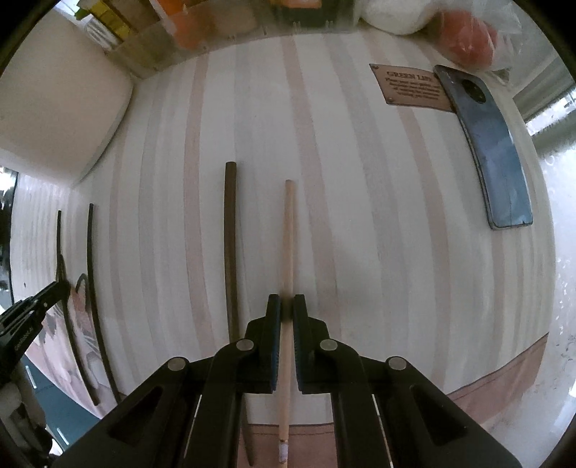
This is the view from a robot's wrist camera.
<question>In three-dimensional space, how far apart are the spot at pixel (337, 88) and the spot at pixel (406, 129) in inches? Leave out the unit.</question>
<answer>2.5</answer>
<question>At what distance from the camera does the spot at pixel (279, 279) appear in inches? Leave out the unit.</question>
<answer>5.4</answer>
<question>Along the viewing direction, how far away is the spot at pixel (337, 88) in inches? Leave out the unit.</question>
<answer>5.6</answer>
